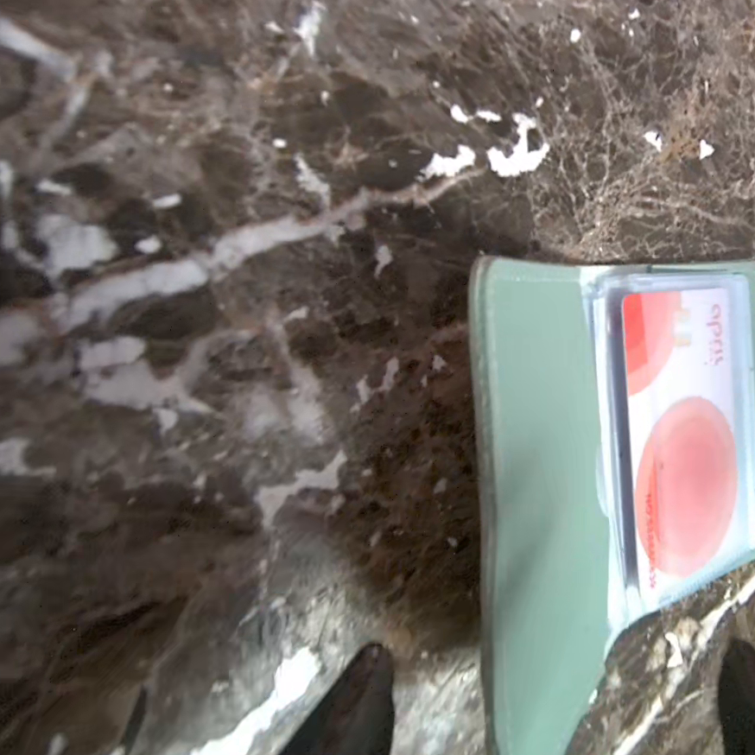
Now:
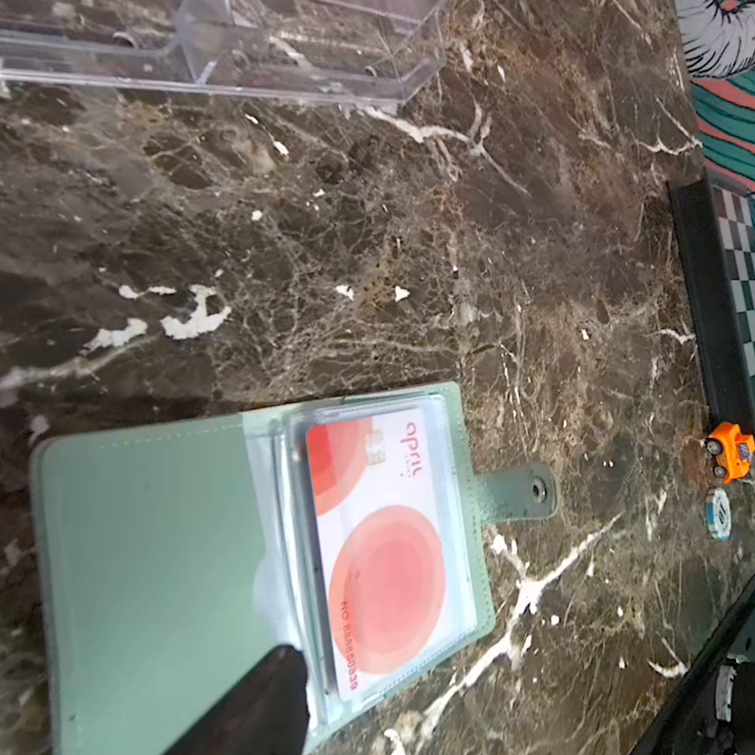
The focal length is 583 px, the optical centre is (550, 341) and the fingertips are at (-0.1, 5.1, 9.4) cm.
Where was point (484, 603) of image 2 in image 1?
out of view
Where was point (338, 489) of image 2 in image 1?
[648, 369]
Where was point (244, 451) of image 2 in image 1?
[581, 310]
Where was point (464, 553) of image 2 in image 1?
out of view
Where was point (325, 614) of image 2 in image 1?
[630, 504]
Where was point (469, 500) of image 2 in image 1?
out of view
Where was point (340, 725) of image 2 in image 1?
[633, 620]
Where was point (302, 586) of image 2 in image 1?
[611, 470]
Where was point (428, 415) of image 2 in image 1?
[731, 297]
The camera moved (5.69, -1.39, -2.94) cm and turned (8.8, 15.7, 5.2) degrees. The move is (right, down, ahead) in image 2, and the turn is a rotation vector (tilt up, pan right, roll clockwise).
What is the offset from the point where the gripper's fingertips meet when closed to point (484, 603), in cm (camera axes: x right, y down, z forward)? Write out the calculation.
Match in image 1: out of view, so can't triangulate
Depth ≈ 25.3 cm
Right of the camera ≈ -2.9 cm
Down from the camera ≈ 10.6 cm
From the fingertips = (right, down, depth) - fingertips = (-2.9, 10.6, 25.3) - (-0.1, 5.1, 9.4) = (-2.8, 5.5, 15.9) cm
Is that point where the fingertips would close? no
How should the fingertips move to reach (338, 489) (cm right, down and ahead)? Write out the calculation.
Match in image 1: (648, 369)
Lens distortion: small
Without the rotation = (648, 369) rotated by (-8.8, -15.7, -5.2) degrees = (494, 458)
Disparity in x = 494 - 338 = 156 px
Pixels from centre = 494 - 550 = -56 px
Depth = (focal length · move right - pixels from centre · move ahead) / disparity = (583 · 5.69 - (-56) · (-2.94)) / 156 = (3317.27 - 164.64) / 156 = 3152.63 / 156 = 20.2 cm
Right of the camera ≈ -7.4 cm
Down from the camera ≈ 4.8 cm
From the fingertips = (right, down, depth) - fingertips = (-7.4, 4.8, 20.2) - (-0.1, 5.1, 9.4) = (-7.3, -0.3, 10.8) cm
Is that point where the fingertips would close? no
